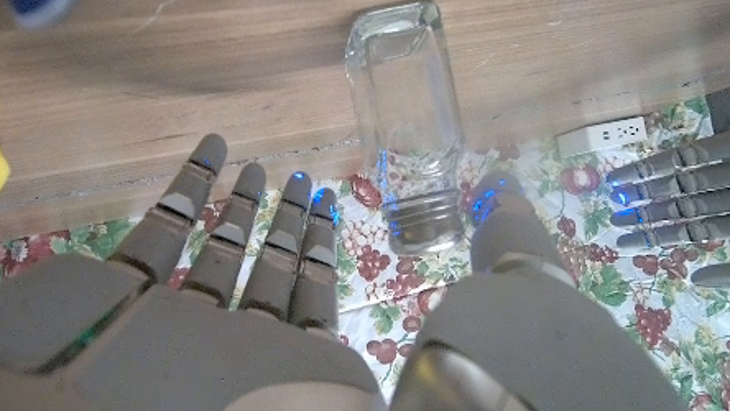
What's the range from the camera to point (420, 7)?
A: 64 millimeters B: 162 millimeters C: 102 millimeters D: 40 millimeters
B
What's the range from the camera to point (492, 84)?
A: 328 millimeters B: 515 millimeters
A
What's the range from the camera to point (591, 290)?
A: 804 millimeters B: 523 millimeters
A
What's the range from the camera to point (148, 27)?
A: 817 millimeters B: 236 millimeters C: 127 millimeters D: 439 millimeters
C
